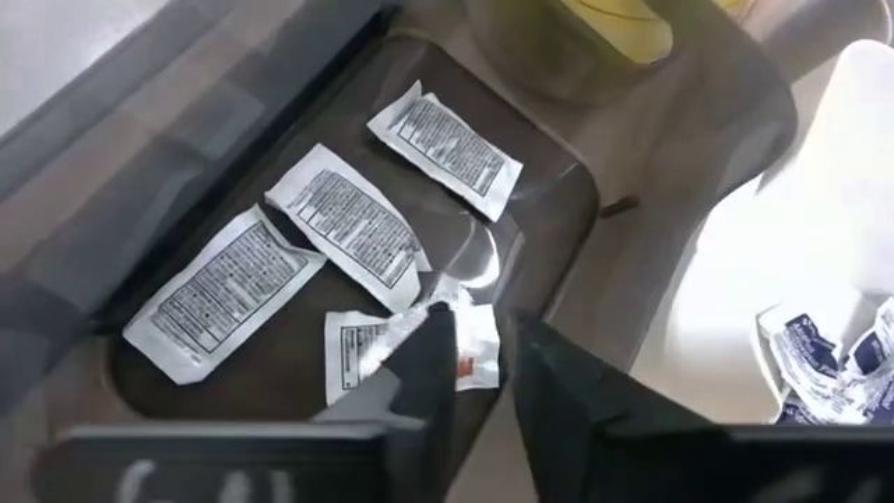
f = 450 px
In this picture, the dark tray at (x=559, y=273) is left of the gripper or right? right
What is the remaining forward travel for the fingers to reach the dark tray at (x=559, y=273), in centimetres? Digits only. 8.0
